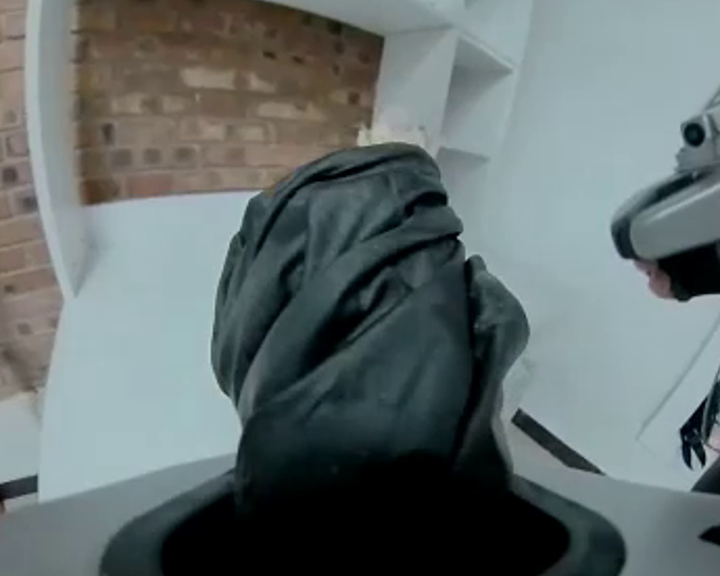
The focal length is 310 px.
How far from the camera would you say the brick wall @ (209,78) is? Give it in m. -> 0.586 metres
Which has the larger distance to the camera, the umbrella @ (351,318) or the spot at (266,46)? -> The spot at (266,46)
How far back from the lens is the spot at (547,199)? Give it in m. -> 1.093 metres
